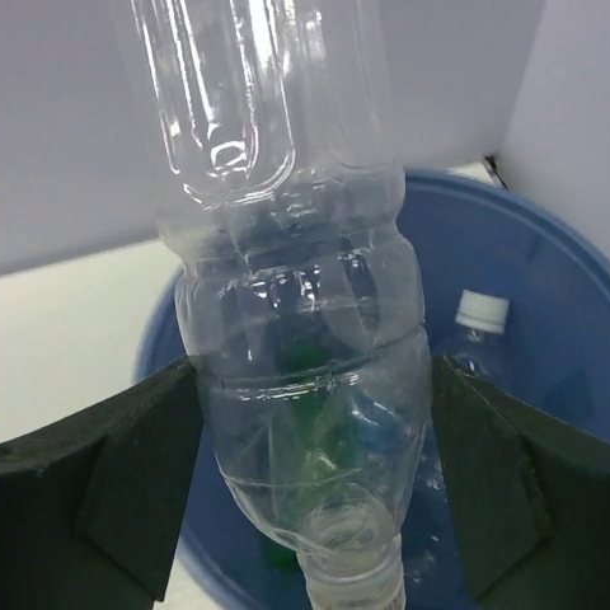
### The distance from the gripper fingertips to the open blue bin located at x=599, y=292 is what?
17.8 centimeters

